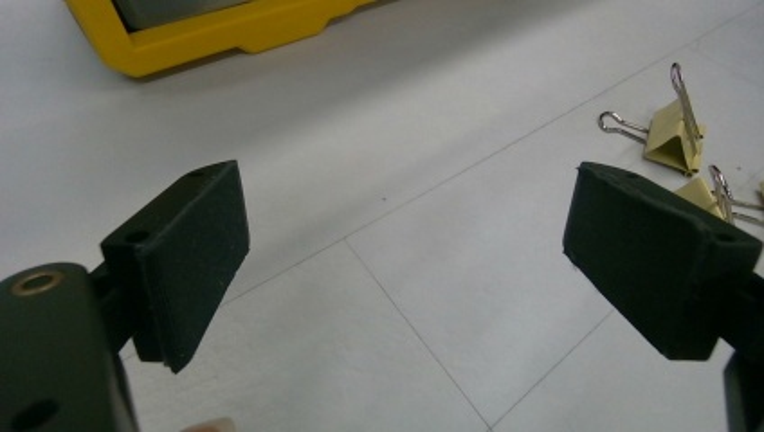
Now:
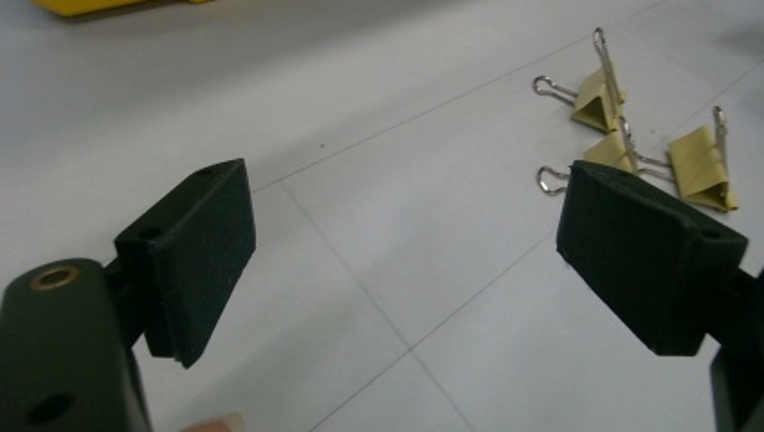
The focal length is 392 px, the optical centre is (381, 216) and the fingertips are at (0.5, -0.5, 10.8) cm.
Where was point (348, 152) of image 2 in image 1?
[411, 205]
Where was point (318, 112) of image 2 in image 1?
[378, 162]
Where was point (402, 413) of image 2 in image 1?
out of view
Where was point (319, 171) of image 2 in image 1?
[382, 228]
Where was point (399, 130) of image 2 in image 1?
[461, 179]
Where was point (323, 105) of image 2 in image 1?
[383, 154]
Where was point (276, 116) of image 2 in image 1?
[336, 167]
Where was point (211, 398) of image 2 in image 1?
out of view
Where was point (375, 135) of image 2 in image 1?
[437, 186]
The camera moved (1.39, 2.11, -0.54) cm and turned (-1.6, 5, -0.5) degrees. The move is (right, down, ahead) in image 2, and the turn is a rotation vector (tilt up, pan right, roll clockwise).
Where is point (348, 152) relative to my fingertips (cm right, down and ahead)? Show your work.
In image 1: (411, 205)
Lens distortion: small
With the camera's turn undone = (411, 205) rotated by (1.6, -5, 0.5) degrees = (377, 194)
Parallax in y = 194 - 152 = 42 px
Pixels from centre = 194 - 216 = -22 px
Depth = (focal length · move down - pixels from centre · move ahead) / parallax = (392 · 2.11 - (-22) · (-0.54)) / 42 = (827.12 - 11.88) / 42 = 815.24 / 42 = 19.4 cm
Right of the camera = (x - centre x) · depth / focal length = (348 - 381) · 19.4 / 392 = -1.6 cm
Down from the camera = (y - centre y) · depth / focal length = (152 - 216) · 19.4 / 392 = -3.2 cm
Offset = (right, down, depth) - fingertips = (-1.6, -3.2, 19.4) - (0.5, -0.5, 10.8) = (-2.1, -2.7, 8.6) cm
If I closed now, would that point be between the fingertips? no
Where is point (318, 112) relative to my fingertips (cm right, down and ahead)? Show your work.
In image 1: (378, 162)
Lens distortion: small
With the camera's turn undone = (378, 162) rotated by (1.6, -5, 0.5) degrees = (344, 150)
Parallax in y = 150 - 112 = 38 px
Pixels from centre = 150 - 216 = -66 px
Depth = (focal length · move down - pixels from centre · move ahead) / parallax = (392 · 2.11 - (-66) · (-0.54)) / 38 = (827.12 - 35.64) / 38 = 791.48 / 38 = 20.8 cm
Right of the camera = (x - centre x) · depth / focal length = (318 - 381) · 20.8 / 392 = -3.3 cm
Down from the camera = (y - centre y) · depth / focal length = (112 - 216) · 20.8 / 392 = -5.5 cm
Offset = (right, down, depth) - fingertips = (-3.3, -5.5, 20.8) - (0.5, -0.5, 10.8) = (-3.8, -5.0, 10.0) cm
If I closed now, would that point be between the fingertips? no
